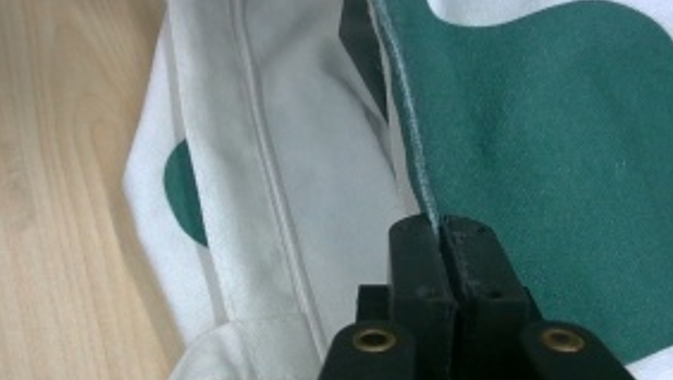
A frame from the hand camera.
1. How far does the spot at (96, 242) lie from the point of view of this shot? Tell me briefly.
It's roughly 7.9 inches from the lens.
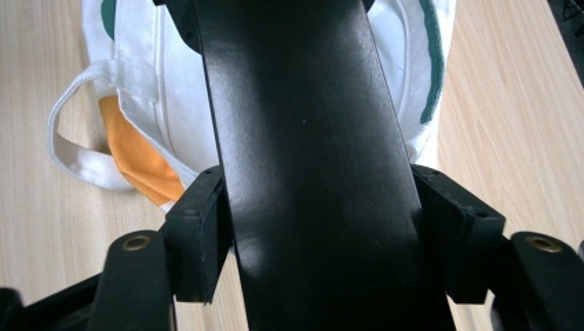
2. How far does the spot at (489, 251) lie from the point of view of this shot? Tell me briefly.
It's roughly 2.5 inches from the lens.
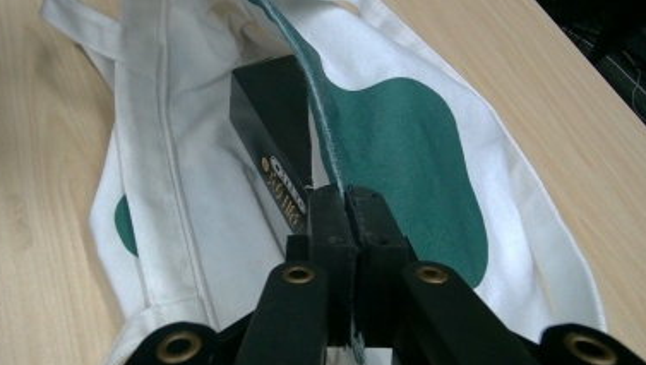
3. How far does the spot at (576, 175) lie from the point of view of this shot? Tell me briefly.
It's roughly 13.9 inches from the lens.
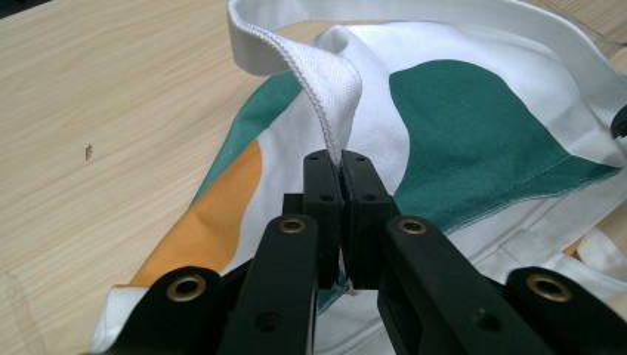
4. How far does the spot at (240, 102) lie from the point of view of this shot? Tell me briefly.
It's roughly 11.8 inches from the lens.
